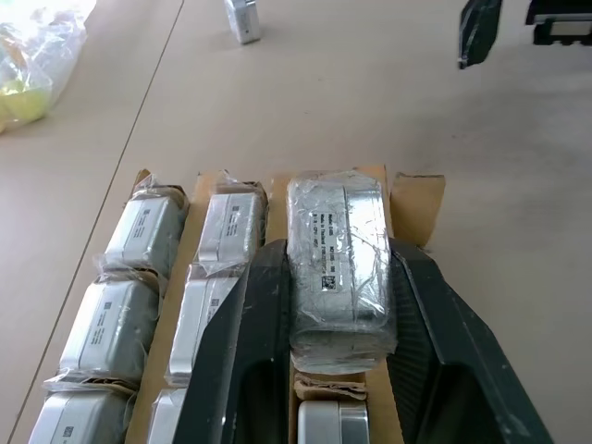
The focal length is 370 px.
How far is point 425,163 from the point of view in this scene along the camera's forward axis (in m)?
0.238

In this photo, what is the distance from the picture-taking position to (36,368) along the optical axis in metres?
0.179

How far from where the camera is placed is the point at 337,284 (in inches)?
2.91

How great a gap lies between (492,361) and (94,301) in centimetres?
15.0

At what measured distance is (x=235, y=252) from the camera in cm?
15.7

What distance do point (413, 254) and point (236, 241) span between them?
9.5 cm

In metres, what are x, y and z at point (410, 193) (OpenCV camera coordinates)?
(0.056, -0.015, 0.178)

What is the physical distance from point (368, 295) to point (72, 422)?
0.382 ft

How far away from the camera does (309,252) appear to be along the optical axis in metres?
0.078

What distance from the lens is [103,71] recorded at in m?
0.352

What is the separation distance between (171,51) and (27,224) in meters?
0.217

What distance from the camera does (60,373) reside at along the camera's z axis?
5.33 inches

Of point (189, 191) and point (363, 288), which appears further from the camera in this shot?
point (189, 191)

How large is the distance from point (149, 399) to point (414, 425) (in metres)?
0.109

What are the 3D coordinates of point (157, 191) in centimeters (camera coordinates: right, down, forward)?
(-7.2, -1.7, 18.9)

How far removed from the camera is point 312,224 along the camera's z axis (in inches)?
3.22

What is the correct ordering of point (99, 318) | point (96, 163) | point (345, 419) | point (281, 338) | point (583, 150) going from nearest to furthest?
point (281, 338)
point (345, 419)
point (99, 318)
point (583, 150)
point (96, 163)

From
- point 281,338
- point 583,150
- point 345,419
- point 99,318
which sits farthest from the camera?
point 583,150

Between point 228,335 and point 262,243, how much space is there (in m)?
0.115

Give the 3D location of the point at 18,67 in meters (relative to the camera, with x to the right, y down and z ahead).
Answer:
(-0.234, -0.132, 0.303)

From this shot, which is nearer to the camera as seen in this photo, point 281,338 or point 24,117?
point 281,338

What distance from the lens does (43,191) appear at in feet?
0.851

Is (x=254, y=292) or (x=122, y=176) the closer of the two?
(x=254, y=292)
